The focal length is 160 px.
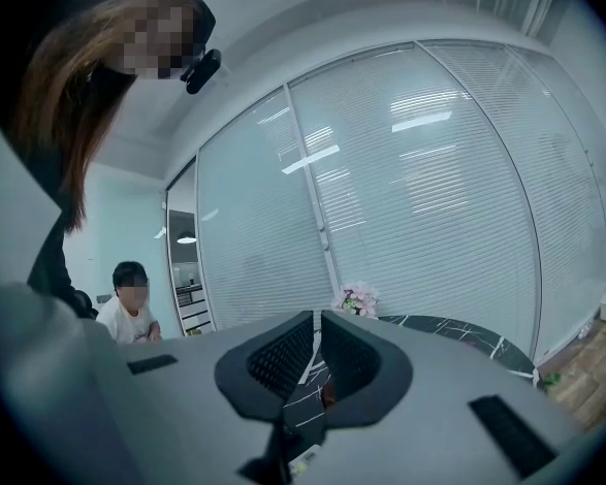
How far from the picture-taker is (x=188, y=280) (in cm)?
256.2

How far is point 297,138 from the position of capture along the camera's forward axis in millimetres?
821

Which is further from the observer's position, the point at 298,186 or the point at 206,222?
the point at 206,222

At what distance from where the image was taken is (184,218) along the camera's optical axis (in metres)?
2.21

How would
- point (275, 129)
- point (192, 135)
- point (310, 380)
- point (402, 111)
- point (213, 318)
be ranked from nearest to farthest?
point (310, 380) < point (402, 111) < point (275, 129) < point (213, 318) < point (192, 135)

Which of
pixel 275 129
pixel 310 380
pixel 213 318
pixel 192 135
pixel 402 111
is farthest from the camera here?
pixel 192 135

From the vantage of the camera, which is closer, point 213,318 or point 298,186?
point 298,186

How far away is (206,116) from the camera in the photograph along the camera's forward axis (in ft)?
4.37

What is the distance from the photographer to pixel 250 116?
1.02m

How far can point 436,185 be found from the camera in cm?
53.2

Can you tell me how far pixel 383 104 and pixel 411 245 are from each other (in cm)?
77.6

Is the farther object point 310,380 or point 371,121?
point 371,121

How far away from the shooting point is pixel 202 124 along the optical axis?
4.429 ft

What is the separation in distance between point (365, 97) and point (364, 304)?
42.63 inches

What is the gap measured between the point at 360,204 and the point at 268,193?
21.24 inches

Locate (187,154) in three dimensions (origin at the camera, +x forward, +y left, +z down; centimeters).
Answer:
(144.0, 135.8, -100.0)

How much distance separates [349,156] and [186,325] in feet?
8.59

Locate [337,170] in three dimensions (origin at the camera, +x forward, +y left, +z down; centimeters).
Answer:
(74.0, -17.2, -36.8)

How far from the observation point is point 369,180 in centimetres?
67.2

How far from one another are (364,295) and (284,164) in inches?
32.10

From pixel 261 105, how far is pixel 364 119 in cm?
84.5

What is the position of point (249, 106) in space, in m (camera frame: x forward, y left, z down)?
(1.014, 0.467, -1.120)

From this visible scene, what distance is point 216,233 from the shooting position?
111.4 centimetres
